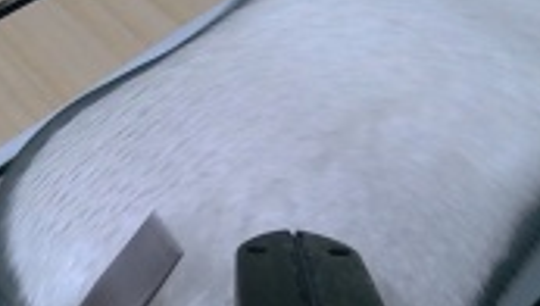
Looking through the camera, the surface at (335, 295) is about 0.083 m away.
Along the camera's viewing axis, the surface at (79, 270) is 0.095 m out.
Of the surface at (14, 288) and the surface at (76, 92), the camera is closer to the surface at (14, 288).
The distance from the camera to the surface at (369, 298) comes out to 0.083 m.
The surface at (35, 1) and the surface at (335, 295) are 0.202 m apart.
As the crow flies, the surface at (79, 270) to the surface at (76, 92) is 0.132 m.
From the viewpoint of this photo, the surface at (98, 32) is 0.234 m away.
